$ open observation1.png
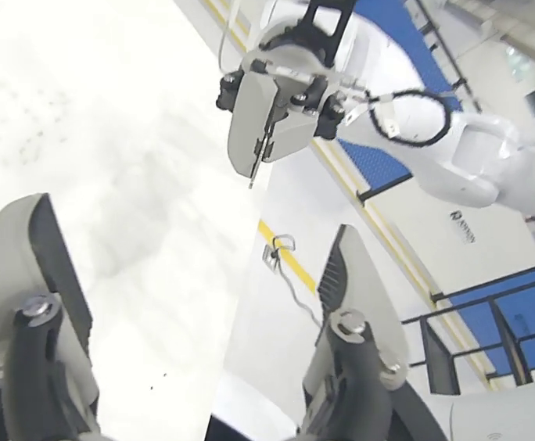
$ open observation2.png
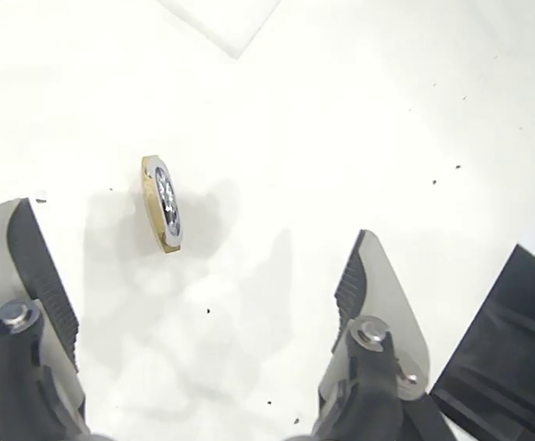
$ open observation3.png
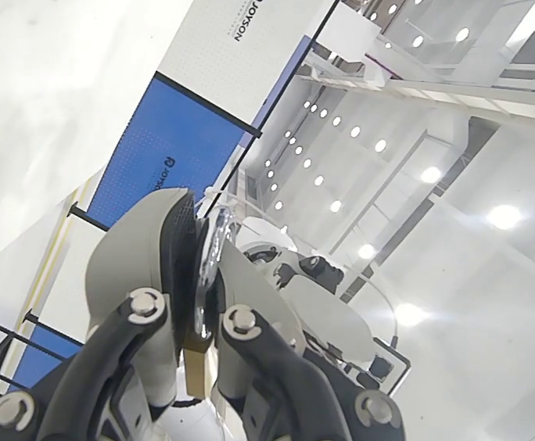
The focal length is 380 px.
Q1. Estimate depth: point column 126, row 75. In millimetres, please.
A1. 491

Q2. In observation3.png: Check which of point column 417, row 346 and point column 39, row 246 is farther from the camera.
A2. point column 417, row 346

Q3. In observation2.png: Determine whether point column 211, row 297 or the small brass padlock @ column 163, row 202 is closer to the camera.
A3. small brass padlock @ column 163, row 202

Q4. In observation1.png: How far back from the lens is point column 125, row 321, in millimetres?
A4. 325

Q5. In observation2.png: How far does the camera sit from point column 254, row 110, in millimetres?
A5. 215

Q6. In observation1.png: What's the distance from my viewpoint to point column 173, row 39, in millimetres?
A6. 630

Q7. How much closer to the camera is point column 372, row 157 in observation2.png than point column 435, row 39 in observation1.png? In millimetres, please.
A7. 2699

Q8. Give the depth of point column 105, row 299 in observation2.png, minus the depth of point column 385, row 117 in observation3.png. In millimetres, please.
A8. -11415

